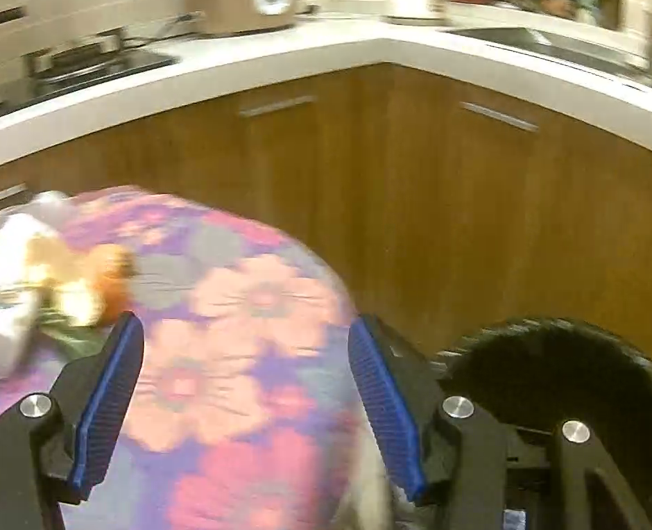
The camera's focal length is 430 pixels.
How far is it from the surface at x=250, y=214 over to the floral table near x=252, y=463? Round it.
59 centimetres

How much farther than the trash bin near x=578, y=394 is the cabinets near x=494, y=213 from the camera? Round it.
35 centimetres

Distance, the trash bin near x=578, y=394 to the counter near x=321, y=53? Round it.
63 centimetres

